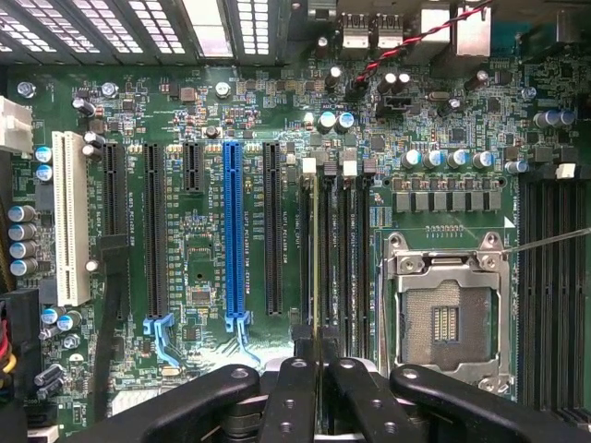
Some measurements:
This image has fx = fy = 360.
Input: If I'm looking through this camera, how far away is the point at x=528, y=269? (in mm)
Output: Maybe 206 mm.
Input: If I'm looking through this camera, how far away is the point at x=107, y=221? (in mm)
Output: Maybe 185 mm.
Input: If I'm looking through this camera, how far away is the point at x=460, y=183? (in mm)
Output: Maybe 203 mm.
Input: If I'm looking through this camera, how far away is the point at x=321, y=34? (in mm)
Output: Maybe 188 mm.
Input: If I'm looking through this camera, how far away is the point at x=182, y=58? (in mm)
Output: Maybe 186 mm.
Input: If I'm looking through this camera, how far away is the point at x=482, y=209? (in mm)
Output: Maybe 198 mm.
